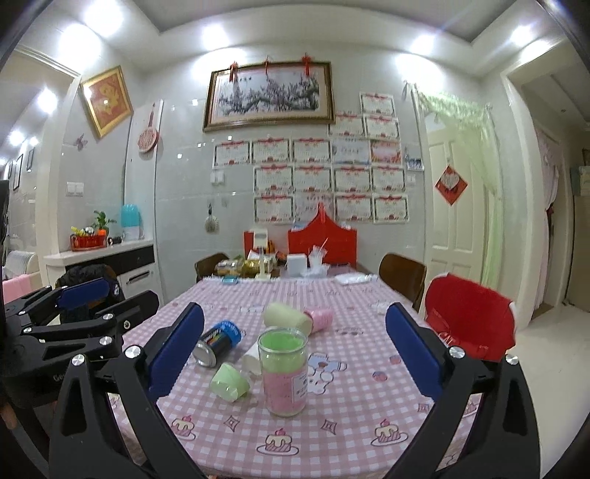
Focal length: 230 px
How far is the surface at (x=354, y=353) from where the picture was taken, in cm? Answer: 44.0 cm
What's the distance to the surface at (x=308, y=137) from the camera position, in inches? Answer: 57.4 in
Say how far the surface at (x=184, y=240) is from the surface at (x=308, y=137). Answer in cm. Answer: 116.6 cm
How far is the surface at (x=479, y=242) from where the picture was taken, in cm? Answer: 169.3 cm
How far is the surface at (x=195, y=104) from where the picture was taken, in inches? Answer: 57.1 in
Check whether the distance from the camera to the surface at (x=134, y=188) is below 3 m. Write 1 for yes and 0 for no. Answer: 1
